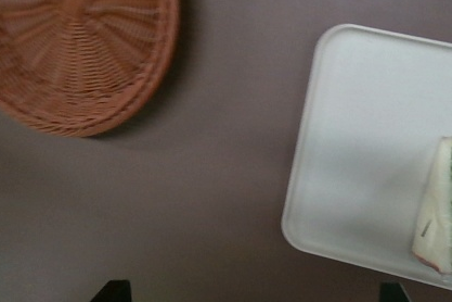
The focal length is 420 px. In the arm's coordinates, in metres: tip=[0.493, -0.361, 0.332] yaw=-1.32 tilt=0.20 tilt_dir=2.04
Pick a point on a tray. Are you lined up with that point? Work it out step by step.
Tray: at (389, 93)
Where the gripper would land: (333, 138)
Gap right in the picture ≈ 0.059 m
Gap up in the picture ≈ 0.050 m
Picture right, in the arm's axes = (cos(yaw), sin(yaw)) = (cos(-1.32), sin(-1.32)) = (0.248, -0.969)
Picture up, in the arm's axes = (-sin(yaw), cos(yaw)) = (0.969, 0.248)
Move = gap right × picture right + gap up × picture up = 0.059 × (0.248, -0.969) + 0.050 × (0.969, 0.248) = (0.063, -0.045) m
New position = tip + move = (0.493, -0.361) + (0.063, -0.045) = (0.556, -0.406) m
Length of the move = √(0.063² + (-0.045)²) = 0.077 m
Lined up (within 0.02 m)? 0.077 ≥ 0.02, so no
